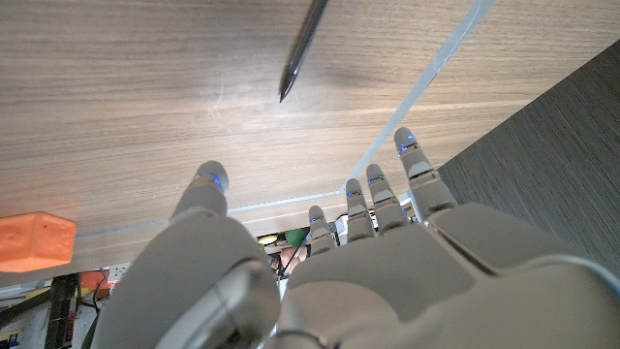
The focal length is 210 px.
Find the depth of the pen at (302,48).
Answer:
0.155 meters
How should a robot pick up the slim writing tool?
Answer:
Pinch it gently around the middle of its barrel
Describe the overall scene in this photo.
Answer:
A grey robotic hand with several fingers reaches over a wooden table marked with strips of light tape. A dark pen and an orange block lie on the table. Cables and other clutter can be seen beyond the table's edge, and there is a dark grey textured surface on the right.
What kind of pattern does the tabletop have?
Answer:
Wood grain
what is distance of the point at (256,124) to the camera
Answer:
0.220 meters
